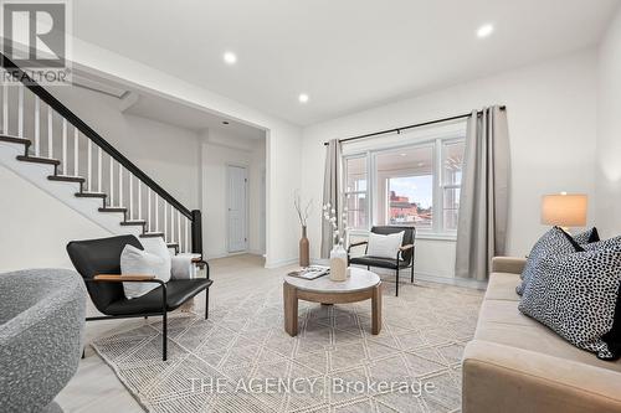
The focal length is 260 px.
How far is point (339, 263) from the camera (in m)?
2.324
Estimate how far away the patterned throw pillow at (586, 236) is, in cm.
166.4
